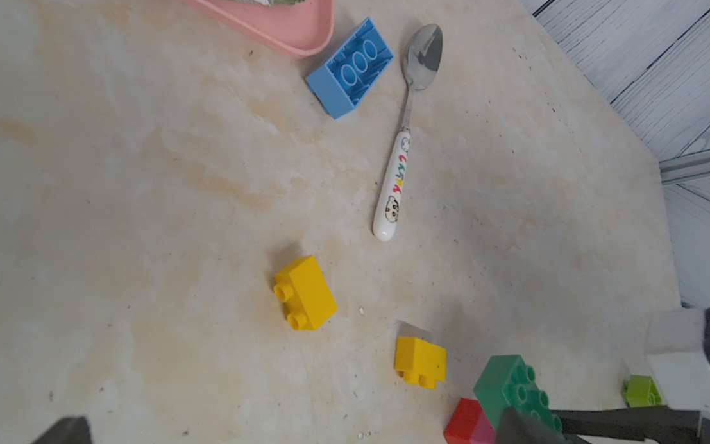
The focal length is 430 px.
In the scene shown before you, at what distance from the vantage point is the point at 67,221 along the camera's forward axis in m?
0.160

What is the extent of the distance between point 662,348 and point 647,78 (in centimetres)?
63.1

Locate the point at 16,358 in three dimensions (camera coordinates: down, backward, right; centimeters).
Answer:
(4.7, -14.3, -12.3)

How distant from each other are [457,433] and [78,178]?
27.2 cm

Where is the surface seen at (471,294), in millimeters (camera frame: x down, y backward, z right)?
(51, -364, 87)

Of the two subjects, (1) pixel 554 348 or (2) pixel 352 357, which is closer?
(2) pixel 352 357

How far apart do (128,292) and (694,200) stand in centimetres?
92.4

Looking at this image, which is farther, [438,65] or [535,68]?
[535,68]

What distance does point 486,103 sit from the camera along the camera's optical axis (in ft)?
1.461

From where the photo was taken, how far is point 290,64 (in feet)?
0.856

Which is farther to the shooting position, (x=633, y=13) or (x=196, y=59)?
(x=633, y=13)

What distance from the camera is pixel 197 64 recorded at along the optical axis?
213 mm

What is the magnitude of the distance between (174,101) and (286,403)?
0.507ft

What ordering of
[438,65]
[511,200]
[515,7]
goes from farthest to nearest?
[515,7] > [511,200] > [438,65]

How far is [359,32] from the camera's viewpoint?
0.290 meters

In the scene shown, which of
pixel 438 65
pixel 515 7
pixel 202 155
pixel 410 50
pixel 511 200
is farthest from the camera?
pixel 515 7

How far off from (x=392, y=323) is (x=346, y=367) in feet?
0.160

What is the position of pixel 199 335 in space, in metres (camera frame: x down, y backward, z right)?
(0.050, -0.196, -0.073)

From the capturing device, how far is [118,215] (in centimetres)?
17.6

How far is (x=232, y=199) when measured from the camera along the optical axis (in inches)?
8.62

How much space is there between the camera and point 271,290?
22.9cm

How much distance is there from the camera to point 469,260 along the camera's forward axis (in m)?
0.371

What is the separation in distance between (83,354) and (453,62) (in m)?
0.372
